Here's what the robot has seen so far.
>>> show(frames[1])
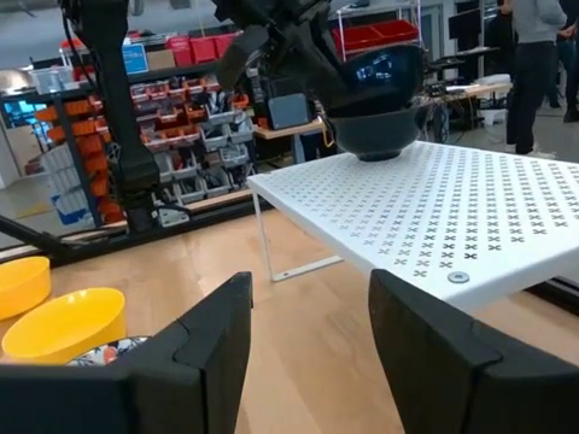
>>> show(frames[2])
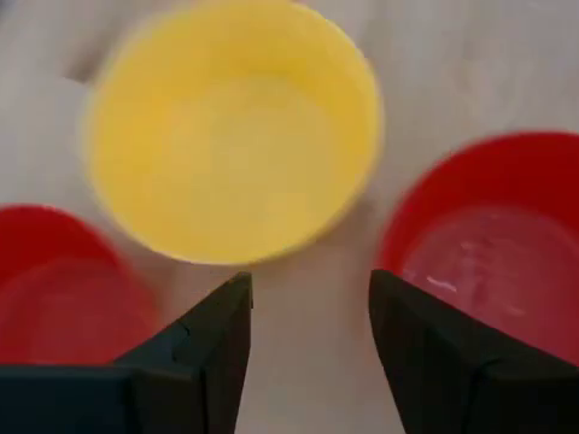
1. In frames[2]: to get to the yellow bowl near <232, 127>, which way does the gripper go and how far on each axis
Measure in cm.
Left: 3.0 cm, up: 3.0 cm, forward: 10.8 cm.
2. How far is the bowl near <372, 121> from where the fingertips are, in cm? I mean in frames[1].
30.9 cm.
